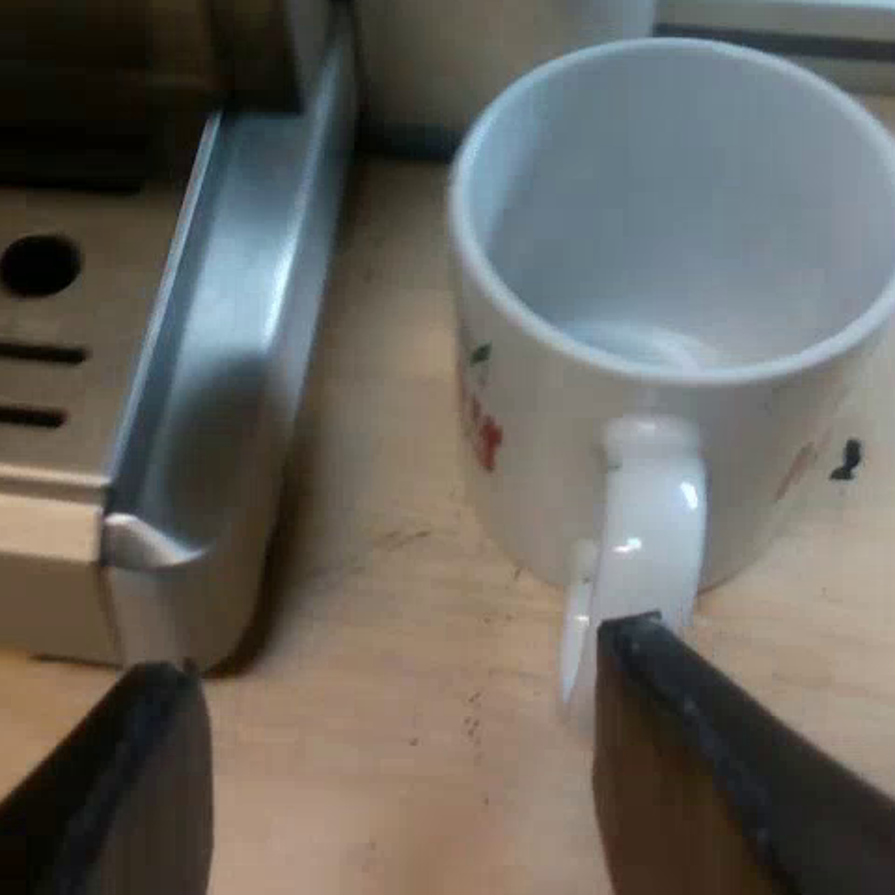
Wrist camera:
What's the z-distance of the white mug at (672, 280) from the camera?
Roughly 10.7 inches from the viewpoint.
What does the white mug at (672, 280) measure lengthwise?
I'd guess 4.7 inches.
